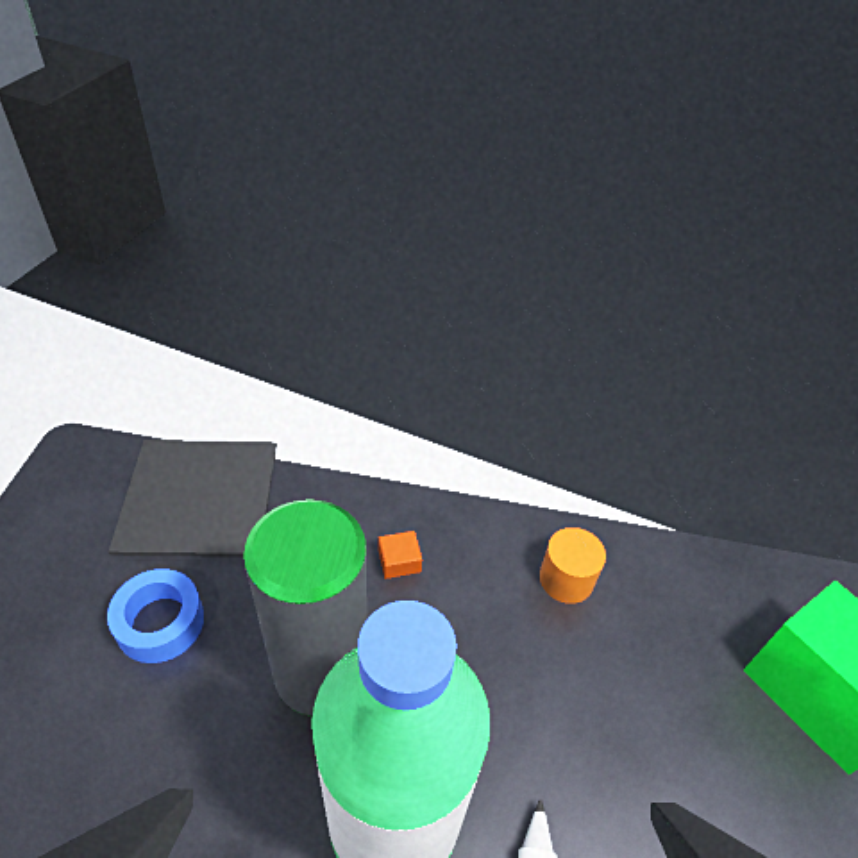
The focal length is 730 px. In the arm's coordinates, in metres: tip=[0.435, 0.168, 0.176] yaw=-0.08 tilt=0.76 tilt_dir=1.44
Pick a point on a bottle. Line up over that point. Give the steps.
Bottle: pixel (399, 737)
Where the gripper would land if lowered vertically: below the picture
Error right in the picture ≈ -0.004 m
Error up in the picture ≈ 0.040 m
Picture right, in the arm's axes = (cos(yaw), sin(yaw)) = (cos(-0.08), sin(-0.08)) = (0.997, -0.080)
Picture up, in the arm's axes = (-sin(yaw), cos(yaw)) = (0.080, 0.997)
Move = error right × picture right + error up × picture up = -0.004 × (0.997, -0.080) + 0.040 × (0.080, 0.997) = (-0.001, 0.040) m
Goal = tip + move = (0.435, 0.168) + (-0.001, 0.040) = (0.434, 0.208) m
Distance to move = √((-0.001)² + 0.040²) = 0.040 m
Lined up to begin with (within 0.02 m)? 0.040 ≥ 0.02, so no
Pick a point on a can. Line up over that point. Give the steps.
Can: pixel (306, 592)
Where the gripper would land if lowered vertically: below the picture
Error right in the picture ≈ -0.045 m
Error up in the picture ≈ 0.109 m
Picture right, in the arm's axes = (cos(yaw), sin(yaw)) = (cos(-0.08), sin(-0.08)) = (0.997, -0.080)
Picture up, in the arm's axes = (-sin(yaw), cos(yaw)) = (0.080, 0.997)
Move = error right × picture right + error up × picture up = -0.045 × (0.997, -0.080) + 0.109 × (0.080, 0.997) = (-0.036, 0.112) m
Goal = tip + move = (0.435, 0.168) + (-0.036, 0.112) = (0.399, 0.280) m
Distance to move = √((-0.036)² + 0.112²) = 0.118 m
Lined up to begin with (within 0.02 m)? 0.118 ≥ 0.02, so no
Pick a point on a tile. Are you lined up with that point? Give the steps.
Tile: pixel (193, 497)
Where the gripper would land if lowered vertically: below the picture
Error right in the picture ≈ -0.146 m
Error up in the picture ≈ 0.247 m
Picture right, in the arm's axes = (cos(yaw), sin(yaw)) = (cos(-0.08), sin(-0.08)) = (0.997, -0.080)
Picture up, in the arm's axes = (-sin(yaw), cos(yaw)) = (0.080, 0.997)
Move = error right × picture right + error up × picture up = -0.146 × (0.997, -0.080) + 0.247 × (0.080, 0.997) = (-0.126, 0.258) m
Goal = tip + move = (0.435, 0.168) + (-0.126, 0.258) = (0.309, 0.426) m
Distance to move = √((-0.126)² + 0.258²) = 0.287 m
Lined up (within 0.02 m)? 0.287 ≥ 0.02, so no
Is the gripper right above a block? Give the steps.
Block: pixel (399, 555)
Where the gripper would land if lowered vertically: below the picture
Error right in the picture ≈ -0.007 m
Error up in the picture ≈ 0.201 m
Picture right, in the arm's axes = (cos(yaw), sin(yaw)) = (cos(-0.08), sin(-0.08)) = (0.997, -0.080)
Picture up, in the arm's axes = (-sin(yaw), cos(yaw)) = (0.080, 0.997)
Move = error right × picture right + error up × picture up = -0.007 × (0.997, -0.080) + 0.201 × (0.080, 0.997) = (0.009, 0.201) m
Goal = tip + move = (0.435, 0.168) + (0.009, 0.201) = (0.444, 0.369) m
Distance to move = √(0.009² + 0.201²) = 0.201 m
Lined up (within 0.02 m)? 0.201 ≥ 0.02, so no
